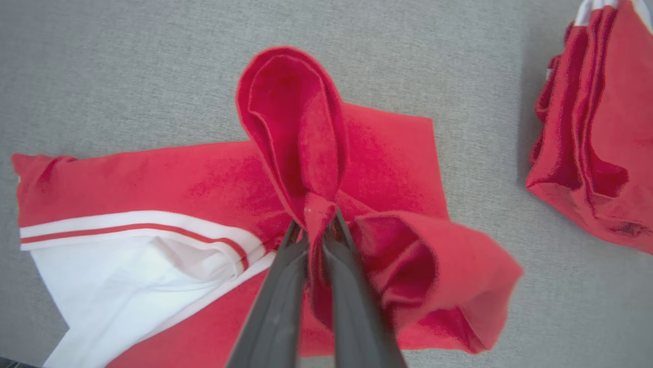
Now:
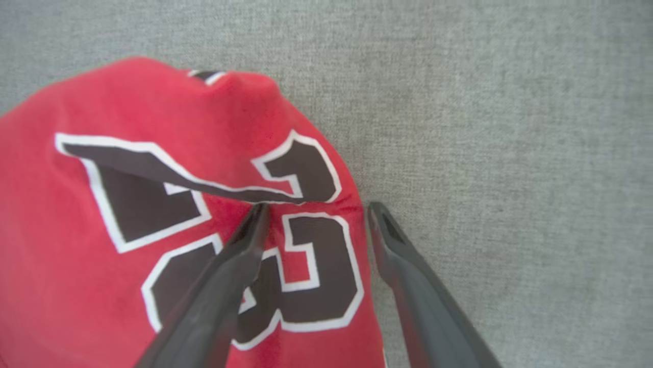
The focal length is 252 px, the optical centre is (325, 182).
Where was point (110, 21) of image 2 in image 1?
[186, 96]
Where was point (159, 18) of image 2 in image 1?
[224, 105]
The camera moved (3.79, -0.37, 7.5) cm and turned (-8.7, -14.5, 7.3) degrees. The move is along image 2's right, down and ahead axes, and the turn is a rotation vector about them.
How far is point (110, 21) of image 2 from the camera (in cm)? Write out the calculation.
Match in image 1: (186, 96)
Lens distortion: too large to triangulate
Estimated depth ≈ 11.1 cm
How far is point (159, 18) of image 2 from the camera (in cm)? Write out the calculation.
Match in image 1: (224, 105)
Lens distortion: small
With the camera's turn undone = (224, 105) rotated by (8.7, 14.5, -7.3) degrees = (278, 78)
Parallax in x = 278 - 159 = 119 px
Pixels from centre = 278 - 325 = -47 px
Depth = (focal length · move right - pixels from centre · move ahead) / parallax = (252 · 3.79 - (-47) · 7.5) / 119 = (955.08 - (-352.5)) / 119 = 1307.58 / 119 = 11.0 cm
